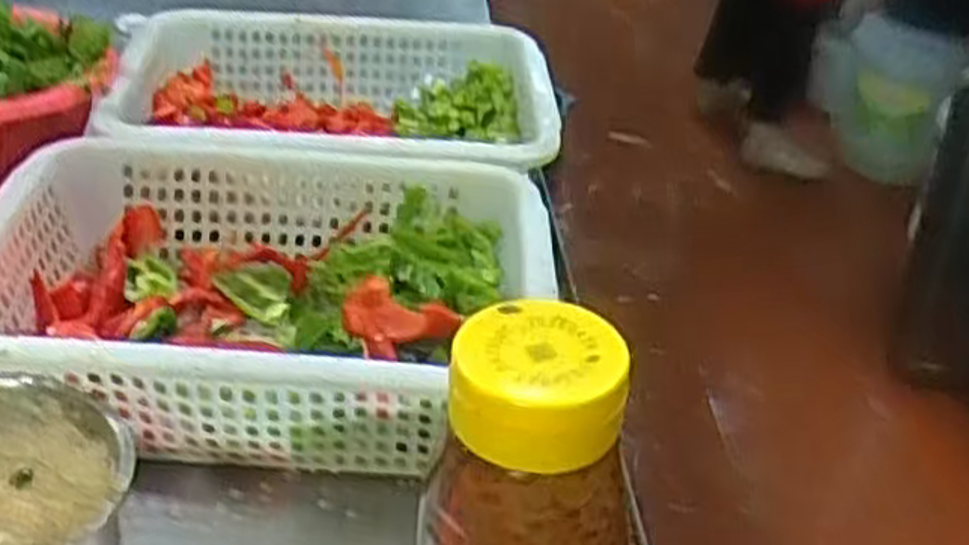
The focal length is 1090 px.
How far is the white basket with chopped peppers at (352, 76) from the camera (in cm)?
77.0
